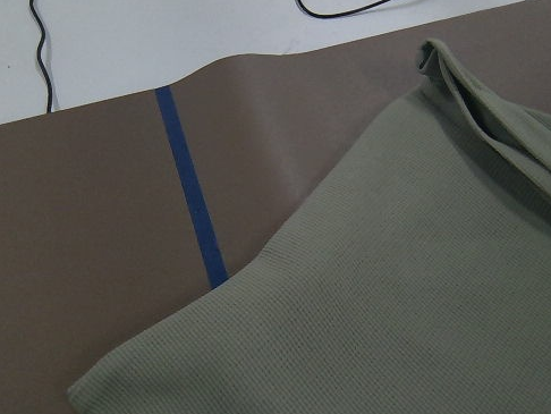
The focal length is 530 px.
Q1. How far do you reckon the spot at pixel (526, 99) is from the spot at pixel (143, 228) (cm)?
A1. 25.7 cm

Q2. Work out how far the spot at pixel (526, 99) is from the camera's viewpoint. I need it in cm.
A2. 34.6 cm

Q3. I'd like to know which is nearer the camera: the spot at pixel (221, 176) or the spot at pixel (345, 357).
A3. the spot at pixel (345, 357)

Q4. Could you tell me how far apart the spot at pixel (337, 49) and the spot at pixel (221, 176) really are (cm)?
A4. 13.2 cm

Q5. Of the two, the spot at pixel (211, 410) and the spot at pixel (543, 187), which is closest to the camera?
A5. the spot at pixel (211, 410)

